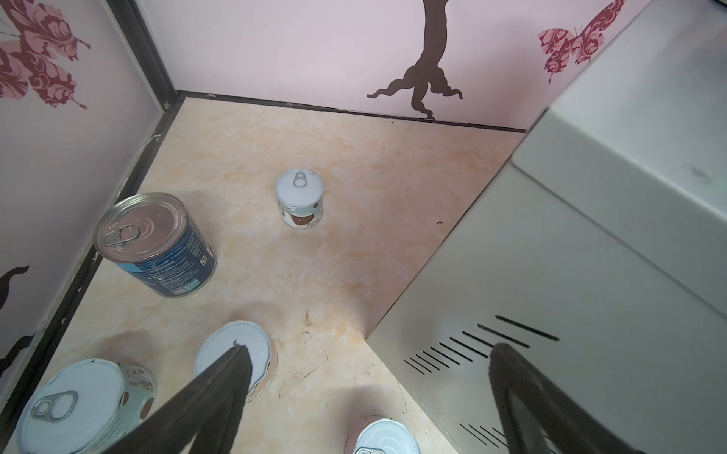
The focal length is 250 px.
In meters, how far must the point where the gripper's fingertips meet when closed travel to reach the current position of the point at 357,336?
0.288

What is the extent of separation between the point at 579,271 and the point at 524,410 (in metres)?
0.050

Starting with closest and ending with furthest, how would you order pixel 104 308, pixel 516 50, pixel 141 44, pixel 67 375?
pixel 67 375
pixel 104 308
pixel 141 44
pixel 516 50

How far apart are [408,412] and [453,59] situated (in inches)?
26.05

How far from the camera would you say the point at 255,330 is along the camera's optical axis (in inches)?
11.37

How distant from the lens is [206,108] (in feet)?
1.806

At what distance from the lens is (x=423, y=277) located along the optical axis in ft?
0.559

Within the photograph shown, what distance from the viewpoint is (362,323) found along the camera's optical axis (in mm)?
371

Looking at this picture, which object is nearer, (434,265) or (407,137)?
(434,265)

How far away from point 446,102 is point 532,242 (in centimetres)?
66.9

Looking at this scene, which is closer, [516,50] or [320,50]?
[320,50]

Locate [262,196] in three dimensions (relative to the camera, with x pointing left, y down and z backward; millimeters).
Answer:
(189, -34, -459)

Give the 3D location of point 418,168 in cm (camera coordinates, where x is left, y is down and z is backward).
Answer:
(-11.5, -10.0, -56.7)

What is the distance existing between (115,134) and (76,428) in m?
0.438

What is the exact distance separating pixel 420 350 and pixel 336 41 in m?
0.574

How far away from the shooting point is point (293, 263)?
0.401 m

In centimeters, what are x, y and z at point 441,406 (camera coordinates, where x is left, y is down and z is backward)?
(-7.9, 19.1, -27.2)

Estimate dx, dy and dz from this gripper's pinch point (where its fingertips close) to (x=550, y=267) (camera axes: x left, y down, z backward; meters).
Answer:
(-0.073, -0.032, -0.007)

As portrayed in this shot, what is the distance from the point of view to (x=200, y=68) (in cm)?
55.6

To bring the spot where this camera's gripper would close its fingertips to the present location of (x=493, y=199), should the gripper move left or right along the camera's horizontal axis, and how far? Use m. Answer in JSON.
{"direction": "right", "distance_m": 0.052}

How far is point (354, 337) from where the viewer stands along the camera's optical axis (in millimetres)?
360

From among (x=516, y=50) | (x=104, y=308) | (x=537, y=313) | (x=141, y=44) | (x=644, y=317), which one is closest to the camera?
(x=644, y=317)

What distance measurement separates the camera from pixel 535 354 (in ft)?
0.434

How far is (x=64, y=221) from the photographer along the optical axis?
37.7 centimetres

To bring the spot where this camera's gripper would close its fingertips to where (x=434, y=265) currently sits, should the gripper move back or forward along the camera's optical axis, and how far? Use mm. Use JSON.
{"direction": "forward", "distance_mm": 60}

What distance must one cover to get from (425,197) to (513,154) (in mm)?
439

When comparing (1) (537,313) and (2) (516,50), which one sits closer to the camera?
(1) (537,313)
